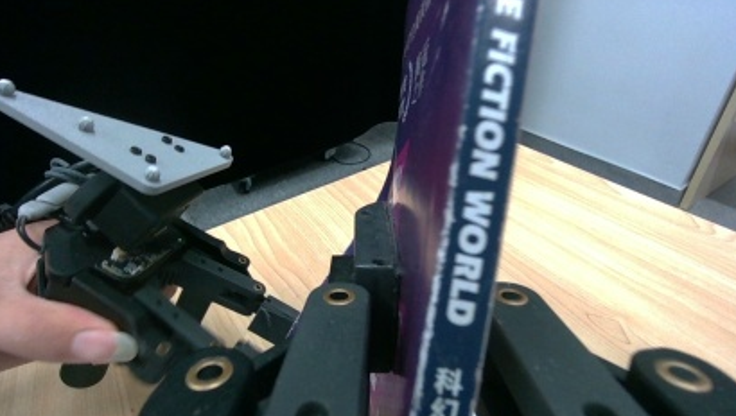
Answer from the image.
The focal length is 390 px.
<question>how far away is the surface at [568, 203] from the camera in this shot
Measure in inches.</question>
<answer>15.6 inches.</answer>
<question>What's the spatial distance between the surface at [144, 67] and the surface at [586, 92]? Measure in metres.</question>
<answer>1.453 metres.</answer>
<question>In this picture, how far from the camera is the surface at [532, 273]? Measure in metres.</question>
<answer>0.321 metres.</answer>
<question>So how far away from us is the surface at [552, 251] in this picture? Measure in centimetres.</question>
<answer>33.9 centimetres.</answer>
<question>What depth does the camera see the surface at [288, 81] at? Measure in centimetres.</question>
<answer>133.4 centimetres.</answer>
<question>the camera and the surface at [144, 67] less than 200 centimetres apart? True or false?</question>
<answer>True.</answer>
